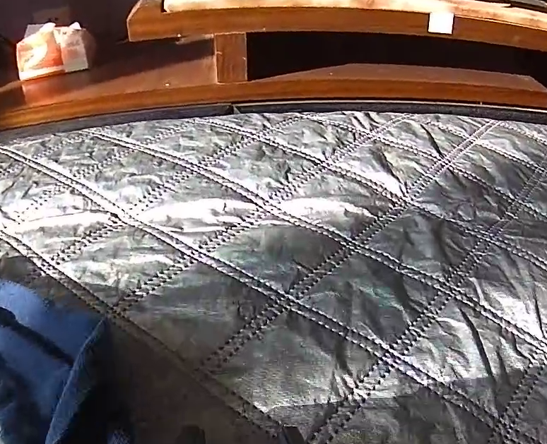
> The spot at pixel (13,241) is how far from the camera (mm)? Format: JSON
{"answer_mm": 251}
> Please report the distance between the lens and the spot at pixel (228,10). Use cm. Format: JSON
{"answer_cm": 71.7}
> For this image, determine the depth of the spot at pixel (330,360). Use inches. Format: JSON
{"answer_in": 7.5}
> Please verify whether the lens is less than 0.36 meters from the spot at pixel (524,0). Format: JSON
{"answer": false}
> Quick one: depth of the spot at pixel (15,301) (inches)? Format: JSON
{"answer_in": 8.0}
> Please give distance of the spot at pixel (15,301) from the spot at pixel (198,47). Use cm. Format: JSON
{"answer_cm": 83.1}
